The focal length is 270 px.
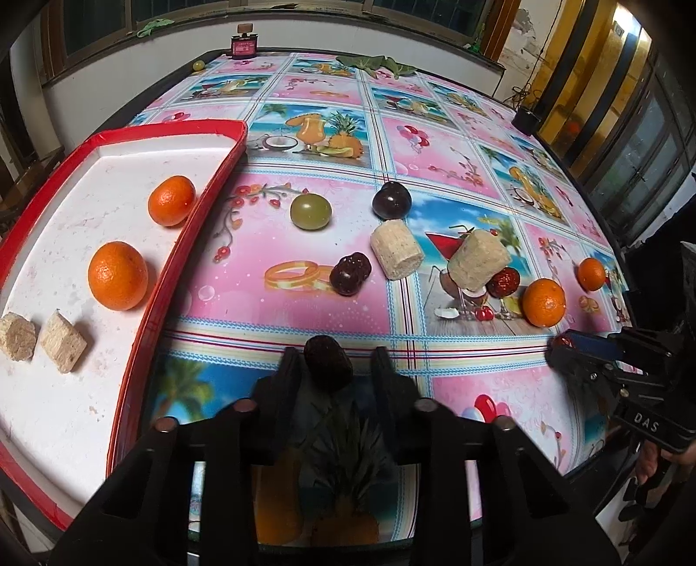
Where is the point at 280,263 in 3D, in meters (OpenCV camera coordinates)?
(-0.033, -0.013, 0.157)

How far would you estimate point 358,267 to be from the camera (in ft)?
0.478

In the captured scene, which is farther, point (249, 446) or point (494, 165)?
point (494, 165)

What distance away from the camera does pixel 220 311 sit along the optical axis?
13.6 cm

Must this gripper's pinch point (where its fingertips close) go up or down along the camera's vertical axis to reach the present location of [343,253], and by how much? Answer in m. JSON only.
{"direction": "up", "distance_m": 0.055}

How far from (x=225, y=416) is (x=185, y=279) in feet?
0.330

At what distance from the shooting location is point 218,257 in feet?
0.502

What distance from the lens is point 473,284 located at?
6.38 inches

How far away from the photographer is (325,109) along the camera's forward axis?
0.902ft

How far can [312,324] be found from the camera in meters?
0.141

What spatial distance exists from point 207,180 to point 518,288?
0.862ft

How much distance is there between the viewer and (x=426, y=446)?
6.3 centimetres

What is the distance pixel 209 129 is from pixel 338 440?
25.3 centimetres

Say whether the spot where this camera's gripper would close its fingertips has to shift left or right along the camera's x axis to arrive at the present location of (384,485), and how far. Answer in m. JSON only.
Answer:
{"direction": "right", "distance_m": 0.024}

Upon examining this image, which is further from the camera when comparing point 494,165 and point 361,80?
point 361,80

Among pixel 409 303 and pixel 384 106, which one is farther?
pixel 384 106

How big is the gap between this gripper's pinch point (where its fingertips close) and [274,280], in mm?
55

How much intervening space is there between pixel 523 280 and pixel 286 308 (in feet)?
0.630

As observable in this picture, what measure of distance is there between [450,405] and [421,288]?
7.4cm

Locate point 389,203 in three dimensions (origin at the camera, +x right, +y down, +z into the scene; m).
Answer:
(0.037, -0.055, 0.173)

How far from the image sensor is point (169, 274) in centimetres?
11.4

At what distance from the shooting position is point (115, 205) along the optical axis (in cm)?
15.6

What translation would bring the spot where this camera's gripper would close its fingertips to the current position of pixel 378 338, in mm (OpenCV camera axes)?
(24, -6, 12)

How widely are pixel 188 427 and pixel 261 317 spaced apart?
7.6 cm

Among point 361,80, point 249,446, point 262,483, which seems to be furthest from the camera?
point 361,80

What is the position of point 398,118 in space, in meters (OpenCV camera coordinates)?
(0.083, -0.218, 0.294)

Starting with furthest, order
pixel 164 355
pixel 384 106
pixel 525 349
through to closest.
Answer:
pixel 384 106 → pixel 525 349 → pixel 164 355
